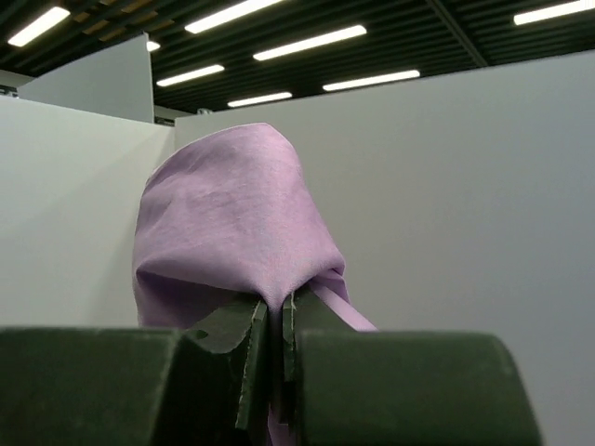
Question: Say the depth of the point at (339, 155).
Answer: Roughly 0.735 m.

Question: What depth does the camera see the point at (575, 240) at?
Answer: Its depth is about 0.517 m.

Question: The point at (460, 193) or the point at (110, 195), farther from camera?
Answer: Farther: the point at (110, 195)

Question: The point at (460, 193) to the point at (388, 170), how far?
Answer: It comes to 0.136 m.

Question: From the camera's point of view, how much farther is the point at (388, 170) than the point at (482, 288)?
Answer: Something like 0.093 m.

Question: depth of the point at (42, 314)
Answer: Looks like 0.833 m.

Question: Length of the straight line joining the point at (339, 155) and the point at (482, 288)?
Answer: Straight line: 0.358 m.

